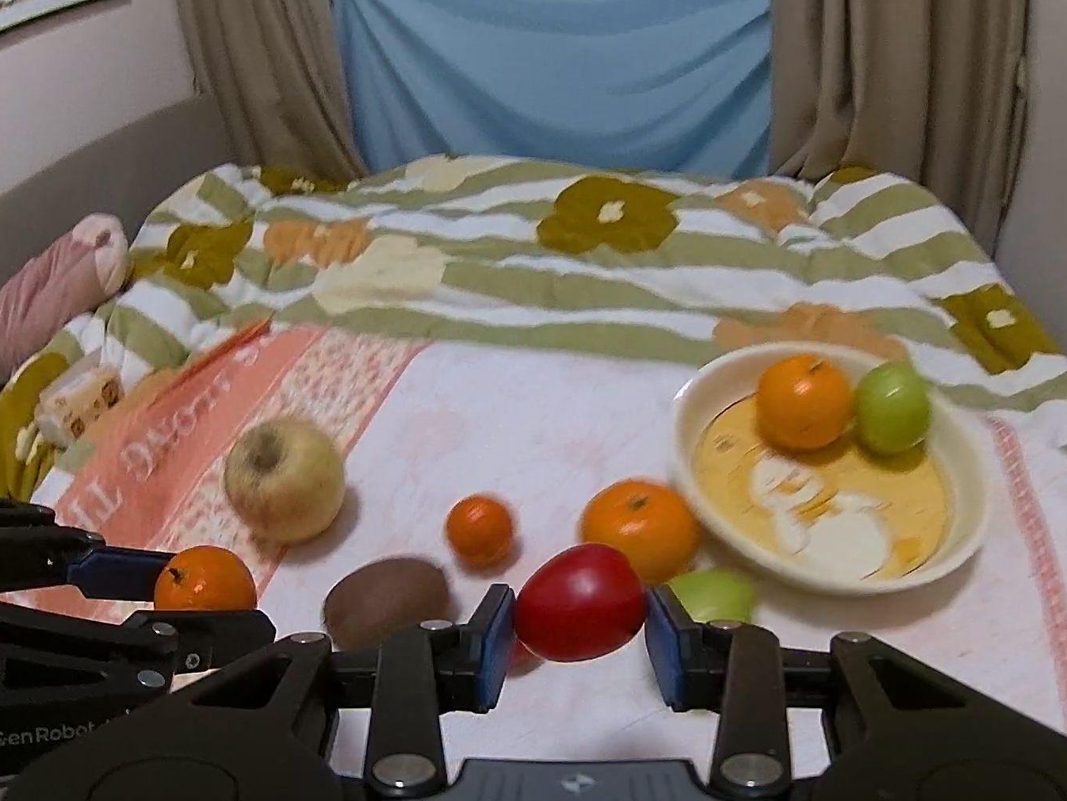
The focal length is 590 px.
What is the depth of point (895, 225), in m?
0.94
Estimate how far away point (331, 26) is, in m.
1.15
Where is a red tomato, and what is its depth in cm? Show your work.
Pixel: (582, 606)
Edges: (523, 643), (633, 571)
Size in pixels = √((633 − 523)² + (643 − 571)²) = 131 px
Physical size ≈ 3.2 cm
Distance from the camera = focal length × physical size ÷ size in pixels = 590 × 3.2 ÷ 131 = 14.4 cm
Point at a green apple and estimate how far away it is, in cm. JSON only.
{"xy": [890, 398], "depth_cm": 31.7}
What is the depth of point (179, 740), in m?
0.05
